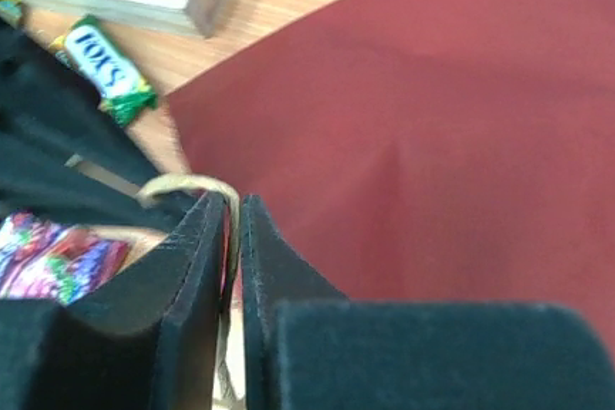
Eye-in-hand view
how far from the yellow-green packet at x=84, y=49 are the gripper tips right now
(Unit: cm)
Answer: Around 42.1 centimeters, I'd say.
